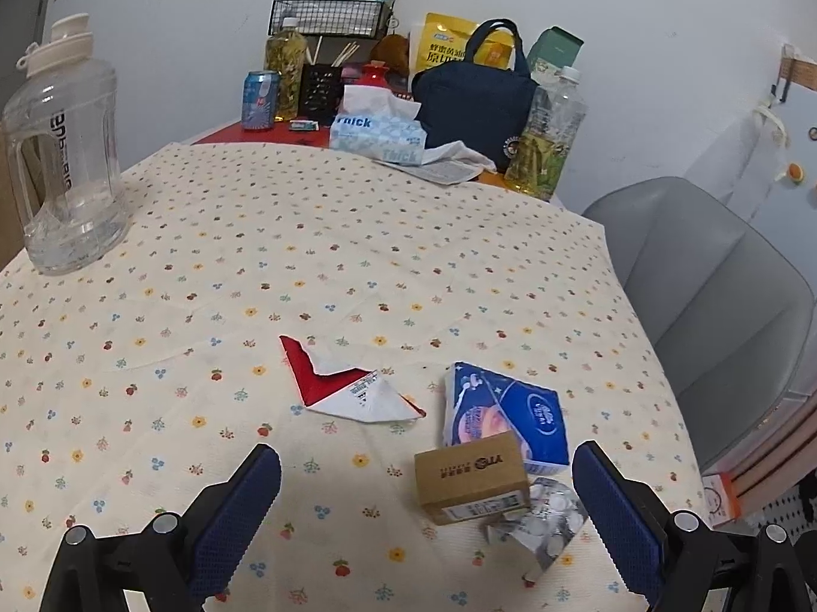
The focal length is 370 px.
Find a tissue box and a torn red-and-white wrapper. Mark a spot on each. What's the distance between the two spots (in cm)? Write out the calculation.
Tissue box: pixel (486, 402), depth ≈ 19.0 cm
Torn red-and-white wrapper: pixel (333, 388), depth ≈ 19.2 cm
Offset across the image ≈ 8.1 cm
Depth offset = 19.2 - 19.0 = 0.2 cm
Straight-line distance = sqrt(offset across the image^2 + depth offset^2) = sqrt(8.1^2 + 0.2^2) = 8.1 cm
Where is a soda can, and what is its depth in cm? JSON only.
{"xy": [260, 96], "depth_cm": 48.8}
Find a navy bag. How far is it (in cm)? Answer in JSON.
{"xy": [469, 102], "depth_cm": 51.6}
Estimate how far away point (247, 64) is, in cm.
67.7
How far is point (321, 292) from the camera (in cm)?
25.9
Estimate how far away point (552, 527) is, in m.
0.146
